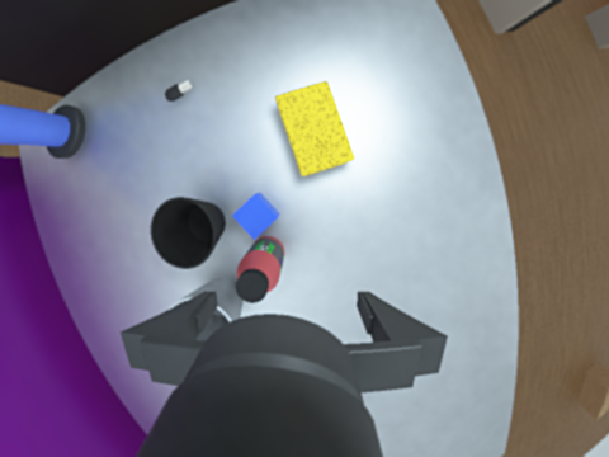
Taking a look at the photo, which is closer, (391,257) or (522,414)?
(391,257)

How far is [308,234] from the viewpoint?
0.385m

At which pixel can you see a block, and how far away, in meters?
(256, 215), 0.342 meters

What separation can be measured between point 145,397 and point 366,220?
51.5cm

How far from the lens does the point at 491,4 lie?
3.194ft

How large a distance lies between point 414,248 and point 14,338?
0.713m

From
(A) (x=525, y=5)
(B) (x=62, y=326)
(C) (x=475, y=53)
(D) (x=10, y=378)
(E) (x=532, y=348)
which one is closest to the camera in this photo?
(D) (x=10, y=378)

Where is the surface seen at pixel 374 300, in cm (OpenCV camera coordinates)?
(3.6, 3.7, 14.4)

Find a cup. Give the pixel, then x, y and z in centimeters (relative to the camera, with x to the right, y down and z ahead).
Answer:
(187,231), at (-15.8, 0.4, 37.1)

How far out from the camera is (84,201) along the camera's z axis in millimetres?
375

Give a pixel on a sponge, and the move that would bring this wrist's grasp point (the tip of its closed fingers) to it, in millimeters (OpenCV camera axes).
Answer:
[315,128], offset (23, -156, 165)

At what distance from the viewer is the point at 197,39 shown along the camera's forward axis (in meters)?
0.338

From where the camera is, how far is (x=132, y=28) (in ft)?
1.413

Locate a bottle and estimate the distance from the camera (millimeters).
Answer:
[260, 269], 274 millimeters

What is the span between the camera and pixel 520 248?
1270 millimetres

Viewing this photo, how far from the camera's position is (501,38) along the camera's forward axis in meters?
1.084

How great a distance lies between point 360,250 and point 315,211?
0.082m

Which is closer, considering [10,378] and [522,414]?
[10,378]

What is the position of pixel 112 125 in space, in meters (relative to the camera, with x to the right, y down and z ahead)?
(-0.290, -0.157, 0.357)

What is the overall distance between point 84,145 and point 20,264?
0.306m

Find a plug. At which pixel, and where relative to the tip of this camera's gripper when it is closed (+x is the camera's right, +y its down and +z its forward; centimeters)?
(176, 92), offset (-16.1, -22.5, 17.8)

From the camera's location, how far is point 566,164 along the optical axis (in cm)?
119.3
